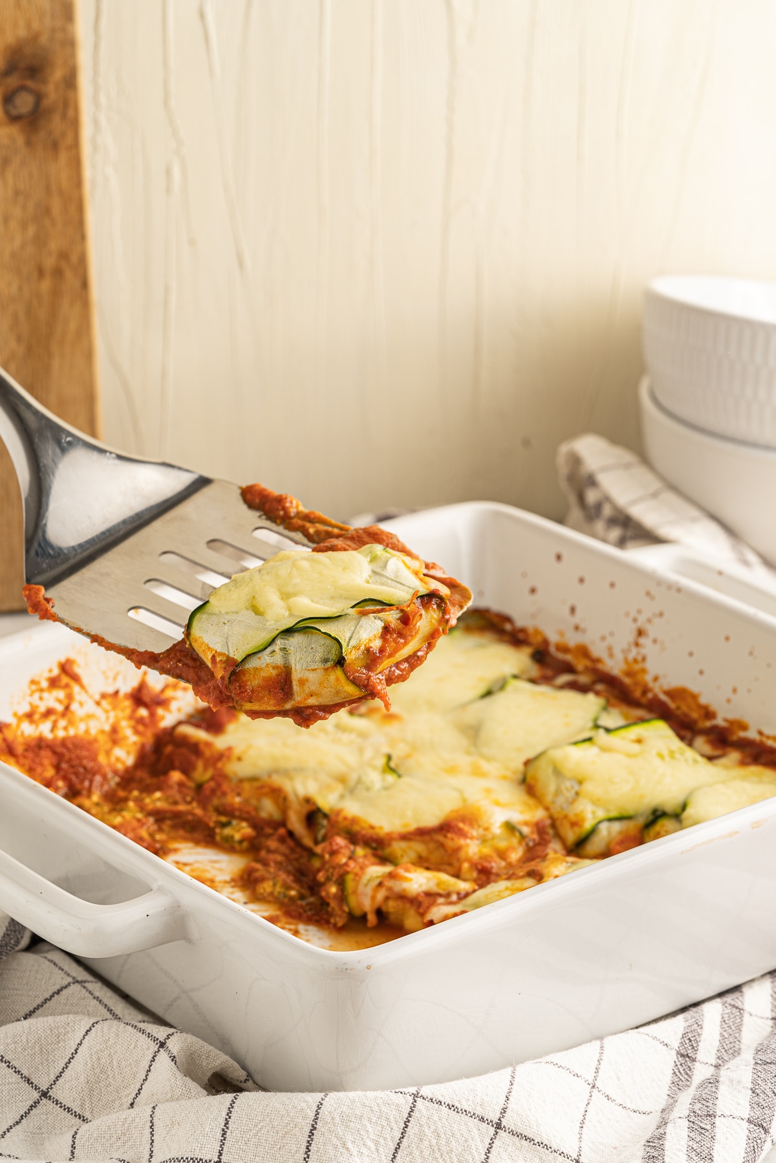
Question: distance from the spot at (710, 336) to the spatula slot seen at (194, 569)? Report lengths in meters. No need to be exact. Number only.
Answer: 0.22

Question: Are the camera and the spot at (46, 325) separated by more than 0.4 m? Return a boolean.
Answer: true

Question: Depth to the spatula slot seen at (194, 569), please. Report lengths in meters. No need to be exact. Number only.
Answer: 0.52

